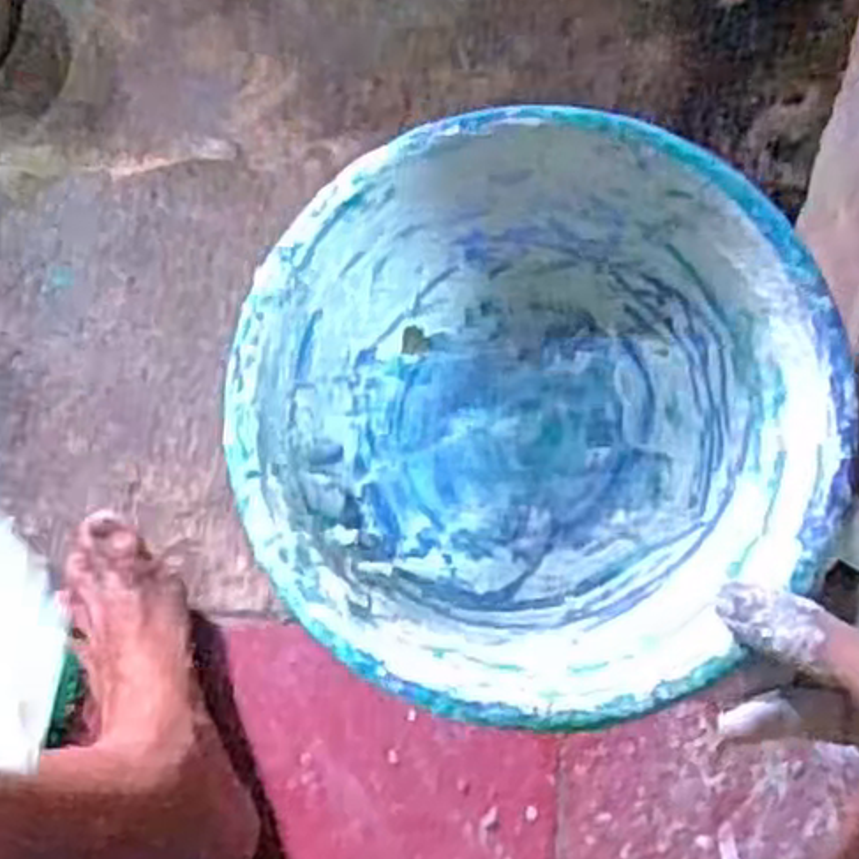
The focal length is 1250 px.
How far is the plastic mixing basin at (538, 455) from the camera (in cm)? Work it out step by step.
Opposite edges: (221, 416), (856, 416)
True size ≈ 22.5 cm
Apparent size = 856 - 221 = 635 px
Depth = focal length · true size / apparent size = 1250 · 22.5 / 635 = 44.3 cm
